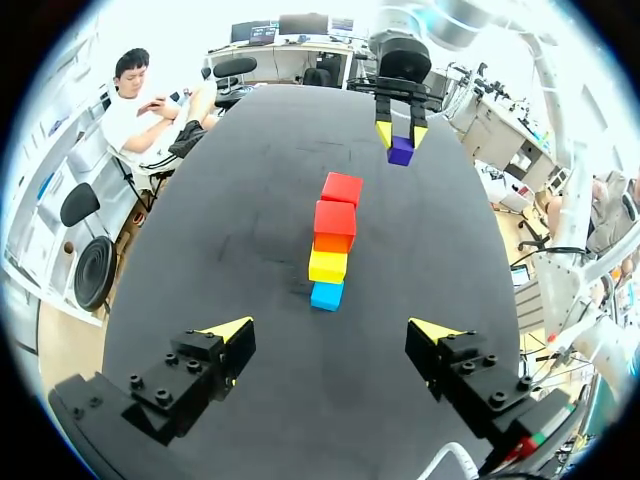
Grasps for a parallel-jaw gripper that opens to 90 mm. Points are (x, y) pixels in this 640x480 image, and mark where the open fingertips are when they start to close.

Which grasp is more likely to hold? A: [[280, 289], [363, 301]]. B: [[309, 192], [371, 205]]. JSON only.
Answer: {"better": "B", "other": "misses"}

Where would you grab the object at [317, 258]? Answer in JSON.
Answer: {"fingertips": [[302, 224], [361, 236]]}

